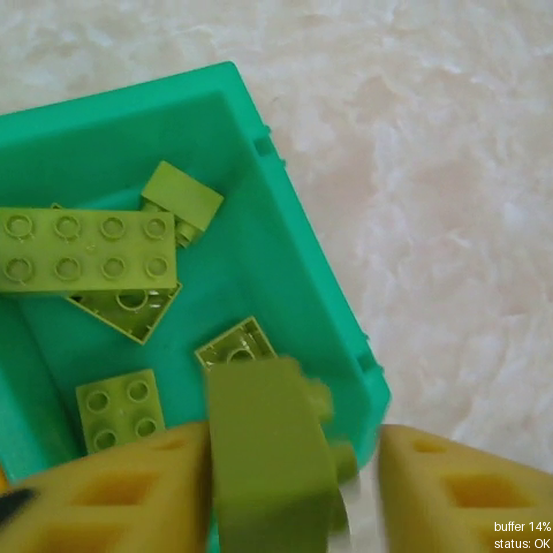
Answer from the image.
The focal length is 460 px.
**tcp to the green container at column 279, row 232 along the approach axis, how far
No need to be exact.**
~0.09 m

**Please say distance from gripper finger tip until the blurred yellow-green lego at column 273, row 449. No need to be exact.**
~0.02 m

